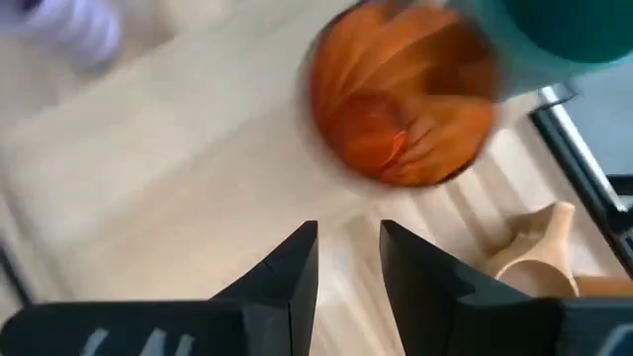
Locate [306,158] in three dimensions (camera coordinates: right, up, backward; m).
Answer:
(-0.013, 0.015, -0.257)

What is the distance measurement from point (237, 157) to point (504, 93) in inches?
7.46

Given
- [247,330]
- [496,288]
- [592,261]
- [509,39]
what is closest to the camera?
[247,330]

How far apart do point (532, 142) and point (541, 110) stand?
0.04m

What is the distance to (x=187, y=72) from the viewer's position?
0.26 m

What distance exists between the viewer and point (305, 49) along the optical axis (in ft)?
0.86

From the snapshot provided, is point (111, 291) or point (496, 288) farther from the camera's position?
point (111, 291)

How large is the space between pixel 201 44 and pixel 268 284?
0.839ft

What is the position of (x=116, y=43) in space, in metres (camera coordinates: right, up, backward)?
(-0.257, 0.168, -0.394)

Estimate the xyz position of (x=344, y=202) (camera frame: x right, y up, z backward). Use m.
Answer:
(0.018, -0.020, -0.255)

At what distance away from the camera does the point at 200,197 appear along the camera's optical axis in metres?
0.25

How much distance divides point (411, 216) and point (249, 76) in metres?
0.26

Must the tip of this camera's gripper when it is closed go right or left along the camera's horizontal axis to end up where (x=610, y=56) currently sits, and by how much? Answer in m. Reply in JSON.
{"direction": "right", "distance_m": 0.120}

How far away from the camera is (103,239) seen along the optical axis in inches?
9.85

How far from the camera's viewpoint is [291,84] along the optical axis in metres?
0.26

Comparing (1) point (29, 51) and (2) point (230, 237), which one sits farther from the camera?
(1) point (29, 51)

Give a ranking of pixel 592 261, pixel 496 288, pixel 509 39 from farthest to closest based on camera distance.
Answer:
pixel 592 261, pixel 509 39, pixel 496 288

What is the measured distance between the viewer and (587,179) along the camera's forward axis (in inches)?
15.64

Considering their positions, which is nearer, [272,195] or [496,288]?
[496,288]

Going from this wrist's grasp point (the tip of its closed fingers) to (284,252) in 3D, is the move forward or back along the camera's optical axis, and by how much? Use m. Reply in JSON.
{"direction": "back", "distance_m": 0.032}

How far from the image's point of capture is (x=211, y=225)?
253mm

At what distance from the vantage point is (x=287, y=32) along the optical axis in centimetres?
26.3

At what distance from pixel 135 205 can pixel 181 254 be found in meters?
0.05

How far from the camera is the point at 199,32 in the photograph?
0.26m

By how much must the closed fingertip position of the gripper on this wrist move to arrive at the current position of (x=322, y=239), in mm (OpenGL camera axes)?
(-10, -58, -288)

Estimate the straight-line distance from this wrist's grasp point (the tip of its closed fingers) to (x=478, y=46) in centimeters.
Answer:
11.5

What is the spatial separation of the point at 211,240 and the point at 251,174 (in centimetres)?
6.1
